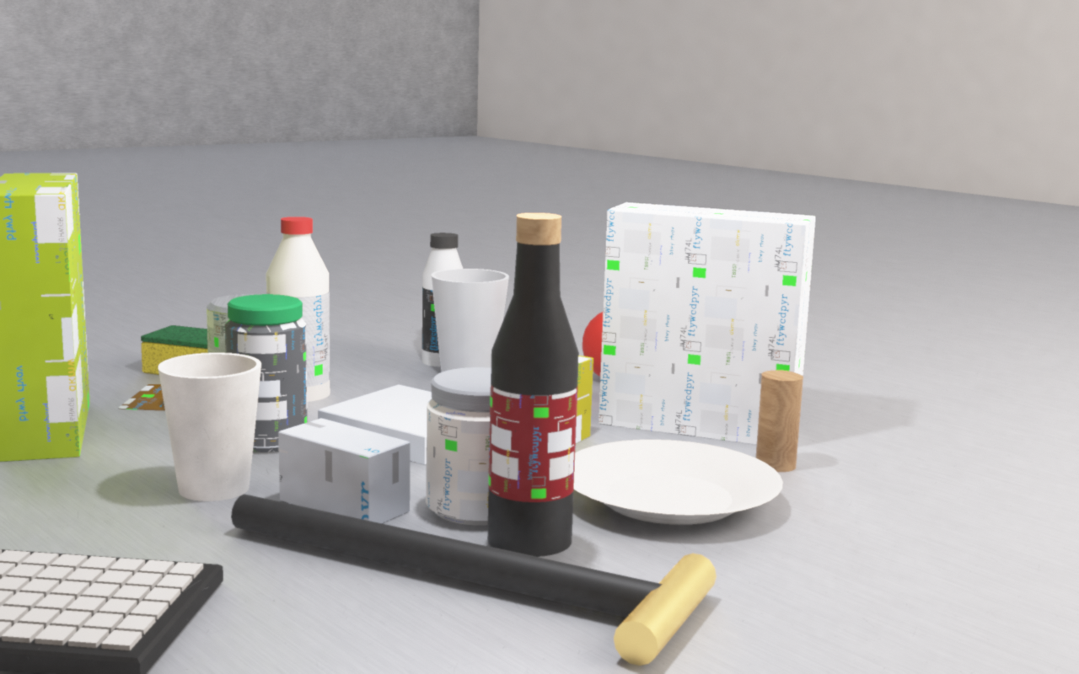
Report the depth value at the hammer at (501, 569). Measure in cm. Number only.

79

Report the depth value at the plate at (673, 480). Measure in cm. Number only.

100

Report the depth value at the box at (41, 318). Measure in cm. Number only.

99

Report the depth value at pixel (451, 266). Measure in cm. Number only.

133

